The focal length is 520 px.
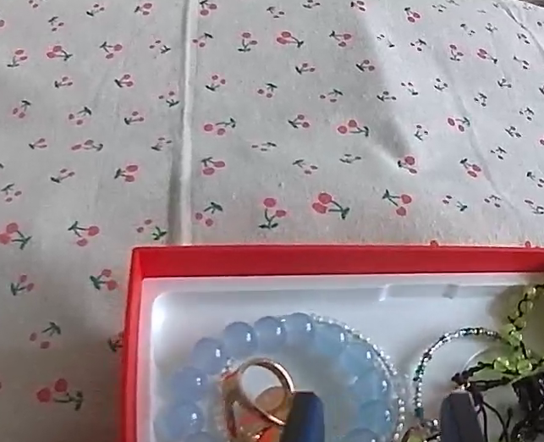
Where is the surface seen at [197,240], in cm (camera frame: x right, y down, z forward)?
(-3.4, 0.9, 23.6)

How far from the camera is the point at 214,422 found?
14.4 centimetres

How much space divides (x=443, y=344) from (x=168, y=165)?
0.165 meters

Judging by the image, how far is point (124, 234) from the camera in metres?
0.236

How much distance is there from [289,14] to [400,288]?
241 millimetres

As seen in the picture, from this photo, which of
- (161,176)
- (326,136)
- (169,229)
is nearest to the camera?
(169,229)

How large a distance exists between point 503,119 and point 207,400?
0.294 m

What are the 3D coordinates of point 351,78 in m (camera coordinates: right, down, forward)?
(0.048, -0.093, 0.325)

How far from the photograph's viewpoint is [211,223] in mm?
242

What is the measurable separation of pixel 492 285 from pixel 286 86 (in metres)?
0.188

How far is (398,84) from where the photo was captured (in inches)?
12.83

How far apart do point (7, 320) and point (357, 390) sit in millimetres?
149

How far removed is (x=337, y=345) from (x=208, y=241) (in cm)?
9.2

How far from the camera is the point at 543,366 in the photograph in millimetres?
164

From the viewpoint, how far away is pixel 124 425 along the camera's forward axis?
0.126m

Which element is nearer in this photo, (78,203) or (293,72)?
(78,203)

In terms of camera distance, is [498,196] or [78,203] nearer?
[78,203]

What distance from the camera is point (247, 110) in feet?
1.013

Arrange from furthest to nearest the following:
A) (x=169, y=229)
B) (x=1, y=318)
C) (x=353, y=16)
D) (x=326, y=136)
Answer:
(x=353, y=16), (x=326, y=136), (x=169, y=229), (x=1, y=318)

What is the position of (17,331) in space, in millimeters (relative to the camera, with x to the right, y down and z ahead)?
(-109, 42, 197)

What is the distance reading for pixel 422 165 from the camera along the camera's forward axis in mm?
291

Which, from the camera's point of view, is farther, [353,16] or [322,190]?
[353,16]

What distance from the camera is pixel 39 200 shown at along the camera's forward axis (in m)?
0.242
